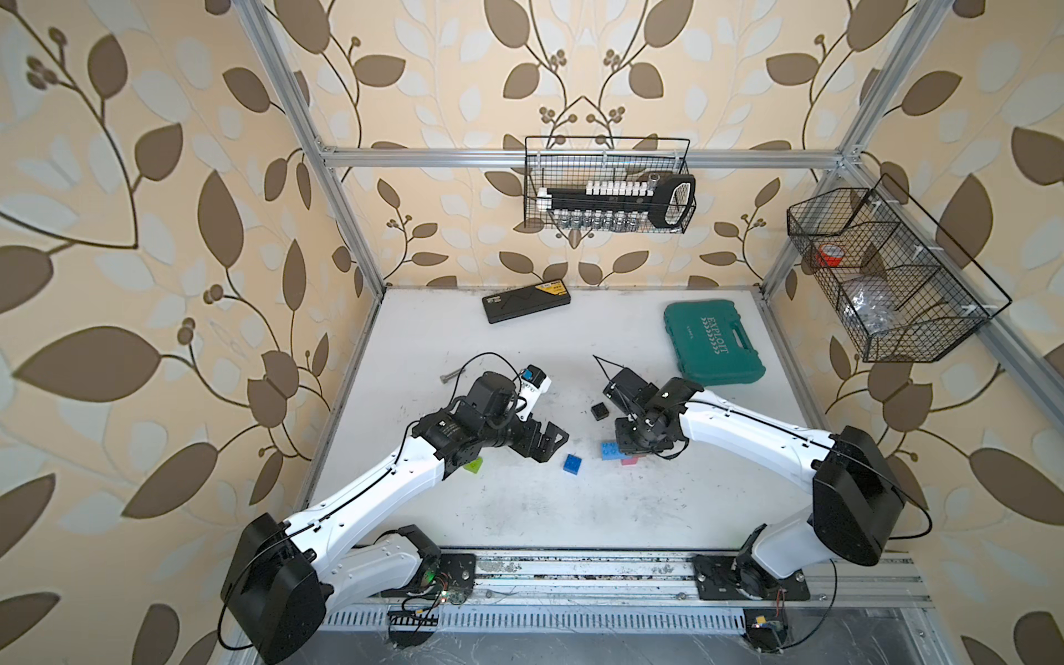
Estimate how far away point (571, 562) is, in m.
0.776
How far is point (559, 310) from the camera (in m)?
1.176
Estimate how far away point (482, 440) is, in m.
0.598
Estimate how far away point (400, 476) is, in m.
0.503
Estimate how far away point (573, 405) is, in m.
0.985
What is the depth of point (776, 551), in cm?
60.2
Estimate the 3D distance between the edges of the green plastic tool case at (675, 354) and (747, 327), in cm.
22.2
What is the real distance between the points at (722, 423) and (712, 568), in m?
0.385
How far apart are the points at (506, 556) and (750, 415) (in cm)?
53.7
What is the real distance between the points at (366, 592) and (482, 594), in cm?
25.7
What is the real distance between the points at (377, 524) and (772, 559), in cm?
56.8
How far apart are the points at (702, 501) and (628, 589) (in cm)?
23.3
